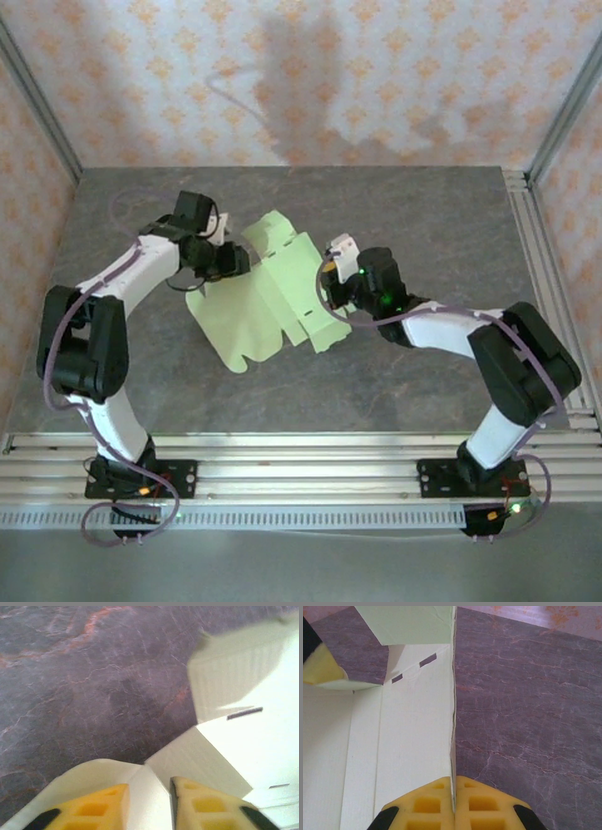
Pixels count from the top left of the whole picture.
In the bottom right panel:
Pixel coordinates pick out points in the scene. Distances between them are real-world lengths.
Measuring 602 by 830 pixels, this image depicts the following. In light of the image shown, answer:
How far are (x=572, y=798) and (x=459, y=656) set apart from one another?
10.95 inches

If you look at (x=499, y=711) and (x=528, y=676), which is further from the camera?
(x=528, y=676)

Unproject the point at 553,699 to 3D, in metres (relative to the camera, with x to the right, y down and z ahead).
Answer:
(0.144, -0.024, 0.263)

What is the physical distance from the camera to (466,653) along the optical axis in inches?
13.84

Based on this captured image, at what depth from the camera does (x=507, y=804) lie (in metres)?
0.064

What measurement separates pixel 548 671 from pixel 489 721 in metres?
0.146

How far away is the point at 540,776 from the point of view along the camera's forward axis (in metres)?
0.197

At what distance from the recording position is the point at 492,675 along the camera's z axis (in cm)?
30.5

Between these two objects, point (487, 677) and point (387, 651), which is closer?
point (487, 677)

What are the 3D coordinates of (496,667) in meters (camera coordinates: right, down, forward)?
(0.073, -0.085, 0.317)

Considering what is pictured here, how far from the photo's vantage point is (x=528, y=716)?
248mm

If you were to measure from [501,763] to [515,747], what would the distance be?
28 mm

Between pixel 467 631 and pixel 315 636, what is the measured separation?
1.039 feet

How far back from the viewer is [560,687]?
277 millimetres

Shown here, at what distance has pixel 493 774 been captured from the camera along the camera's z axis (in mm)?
203

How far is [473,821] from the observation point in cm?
5.8

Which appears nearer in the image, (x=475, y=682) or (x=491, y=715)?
(x=491, y=715)

